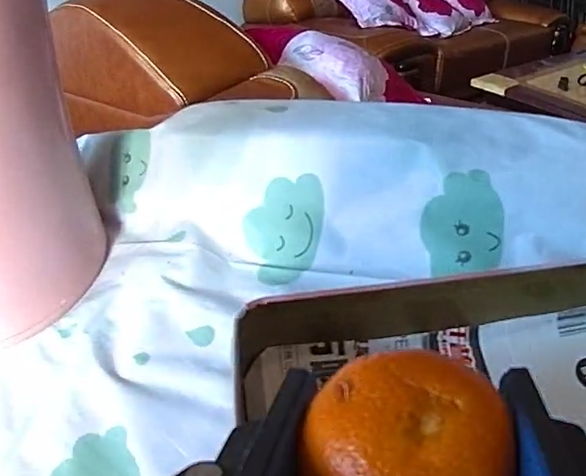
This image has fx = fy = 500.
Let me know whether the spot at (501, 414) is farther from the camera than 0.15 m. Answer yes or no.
No.

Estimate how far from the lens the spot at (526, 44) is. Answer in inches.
The depth is 100.6 in.

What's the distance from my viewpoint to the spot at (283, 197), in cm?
The camera is 27.2 cm from the spot at (283, 197).

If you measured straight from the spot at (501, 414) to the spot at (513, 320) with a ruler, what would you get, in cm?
~12.8 cm

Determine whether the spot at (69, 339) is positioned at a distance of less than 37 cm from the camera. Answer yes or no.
Yes.

